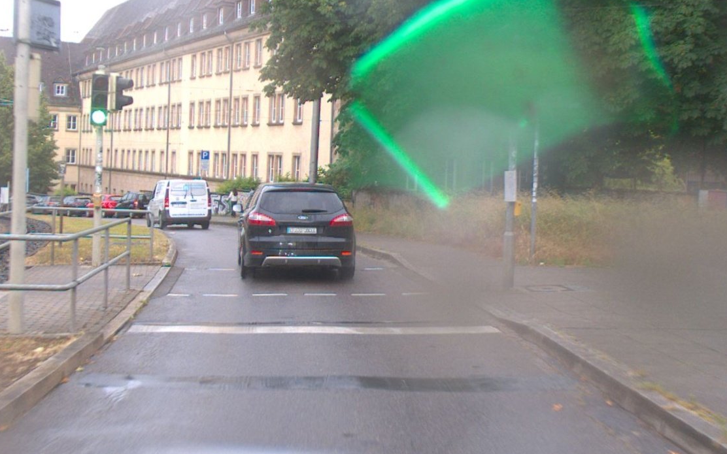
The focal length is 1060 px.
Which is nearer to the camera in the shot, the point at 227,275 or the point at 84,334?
the point at 84,334

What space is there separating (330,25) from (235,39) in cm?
4385

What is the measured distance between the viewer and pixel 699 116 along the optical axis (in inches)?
1216

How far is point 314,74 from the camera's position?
3482 centimetres

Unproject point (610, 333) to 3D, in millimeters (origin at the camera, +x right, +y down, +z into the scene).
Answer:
(2327, 954, 9931)

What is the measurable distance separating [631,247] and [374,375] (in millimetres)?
12075

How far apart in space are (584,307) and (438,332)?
238 cm

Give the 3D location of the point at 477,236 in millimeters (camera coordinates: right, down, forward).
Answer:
(2433, 182, 22510)

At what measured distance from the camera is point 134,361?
8919 millimetres

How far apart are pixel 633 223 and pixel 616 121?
1462cm

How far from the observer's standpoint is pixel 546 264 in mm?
18973

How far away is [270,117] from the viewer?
70.7 metres

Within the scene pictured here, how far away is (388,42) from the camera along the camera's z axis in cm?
3226

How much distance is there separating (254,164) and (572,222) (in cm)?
5454

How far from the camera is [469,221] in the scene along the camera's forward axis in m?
24.4

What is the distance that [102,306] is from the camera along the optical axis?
12228 millimetres

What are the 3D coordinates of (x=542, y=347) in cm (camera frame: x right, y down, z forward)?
(169, 109, 999)

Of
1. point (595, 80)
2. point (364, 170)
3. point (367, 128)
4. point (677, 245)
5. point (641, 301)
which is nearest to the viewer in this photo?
point (641, 301)

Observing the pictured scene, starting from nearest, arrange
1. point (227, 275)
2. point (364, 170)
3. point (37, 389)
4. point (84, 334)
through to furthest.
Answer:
point (37, 389) → point (84, 334) → point (227, 275) → point (364, 170)

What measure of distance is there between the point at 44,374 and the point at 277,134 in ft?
204

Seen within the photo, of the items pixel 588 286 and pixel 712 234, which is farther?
pixel 712 234

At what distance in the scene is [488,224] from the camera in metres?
22.1

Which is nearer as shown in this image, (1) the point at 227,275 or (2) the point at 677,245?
(1) the point at 227,275
